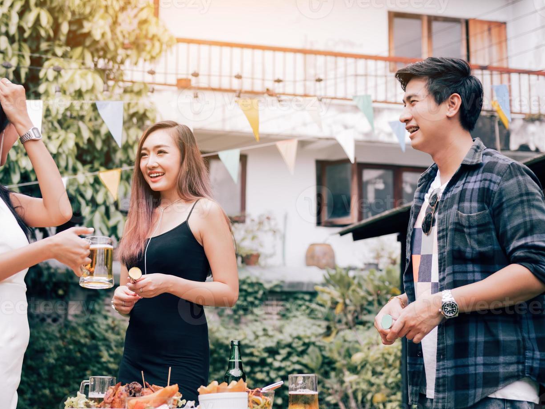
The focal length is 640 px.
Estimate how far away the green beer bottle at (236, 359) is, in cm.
219.5
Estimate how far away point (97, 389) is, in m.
1.905
